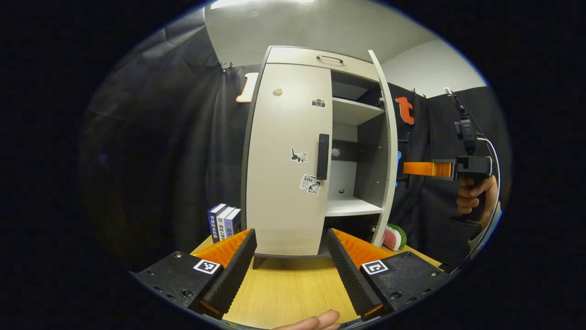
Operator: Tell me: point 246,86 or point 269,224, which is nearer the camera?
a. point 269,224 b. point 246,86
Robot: a
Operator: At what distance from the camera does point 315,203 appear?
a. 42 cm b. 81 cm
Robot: a
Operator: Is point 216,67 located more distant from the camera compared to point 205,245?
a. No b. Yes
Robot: b
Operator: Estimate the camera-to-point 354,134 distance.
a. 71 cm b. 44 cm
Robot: a
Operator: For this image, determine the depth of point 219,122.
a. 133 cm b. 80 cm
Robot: b
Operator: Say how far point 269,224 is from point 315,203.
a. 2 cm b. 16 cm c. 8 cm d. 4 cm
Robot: b
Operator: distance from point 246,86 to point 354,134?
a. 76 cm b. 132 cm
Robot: a
